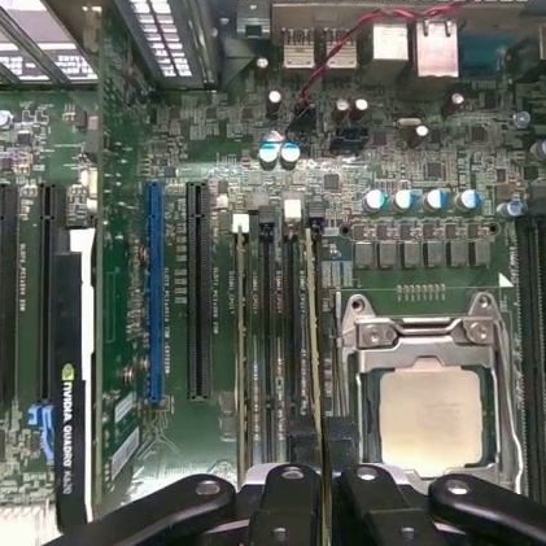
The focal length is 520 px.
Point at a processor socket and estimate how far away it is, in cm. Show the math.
Location: (432, 410)
Endpoints: (339, 393), (509, 391)
Apparent span = sqrt((509 - 339)^2 + (393 - 391)^2) = 170 px
Actual span ≈ 7.4 cm
Distance = focal length * actual span / apparent span = 520 * 7.4 / 170 = 22.6 cm
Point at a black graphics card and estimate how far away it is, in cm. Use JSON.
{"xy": [69, 352], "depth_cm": 14.8}
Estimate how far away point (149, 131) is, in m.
0.223
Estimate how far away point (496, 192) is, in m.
0.228
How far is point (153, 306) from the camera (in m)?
0.210
